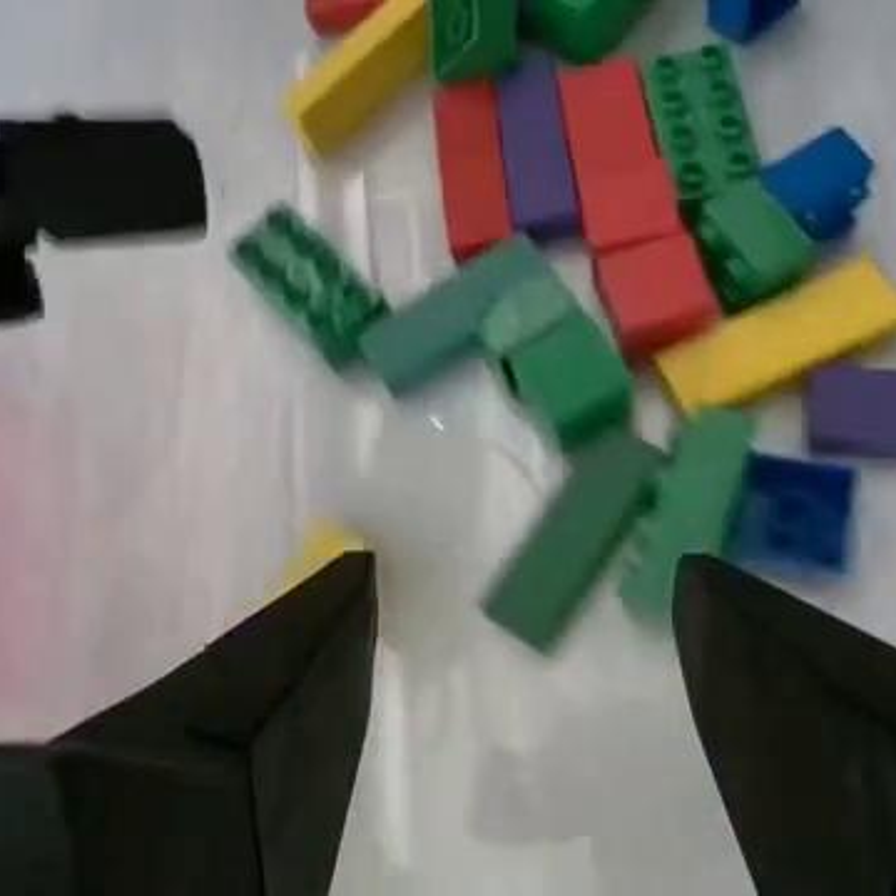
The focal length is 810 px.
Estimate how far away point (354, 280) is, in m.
0.30
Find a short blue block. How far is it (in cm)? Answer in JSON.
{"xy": [817, 177], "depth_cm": 25.6}
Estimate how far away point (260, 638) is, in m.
0.08
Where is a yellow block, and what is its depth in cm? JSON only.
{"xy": [835, 312], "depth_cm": 25.5}
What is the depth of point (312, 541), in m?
0.27
